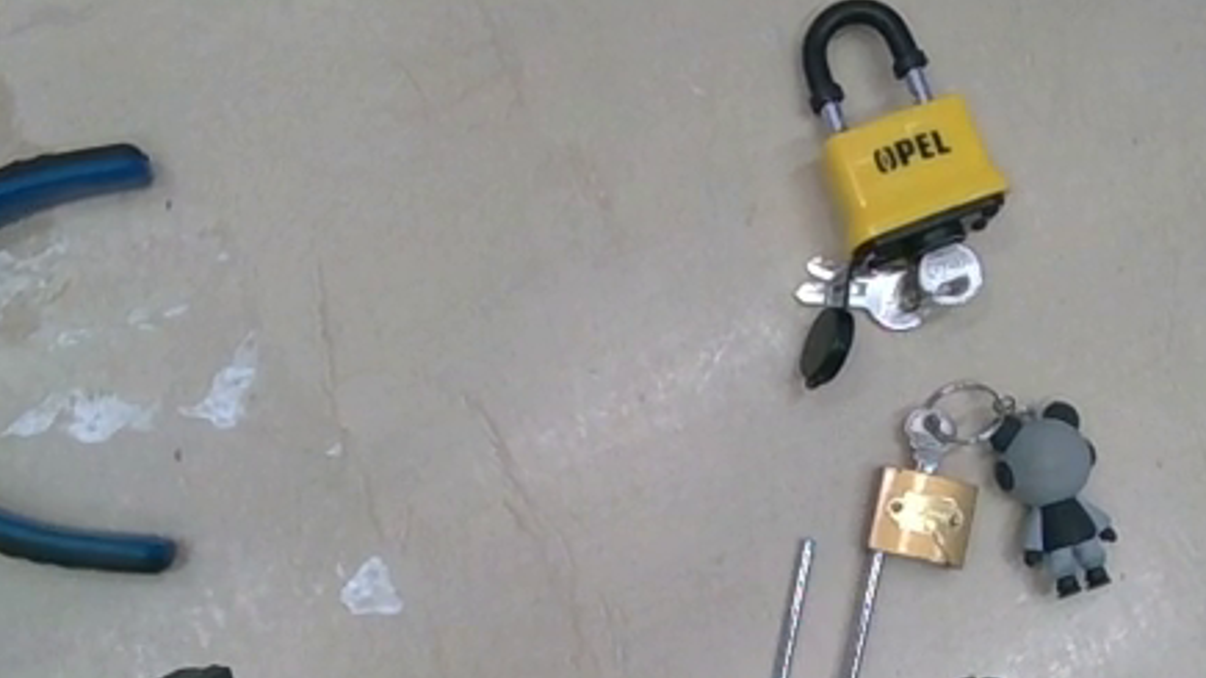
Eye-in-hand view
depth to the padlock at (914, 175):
0.340 m
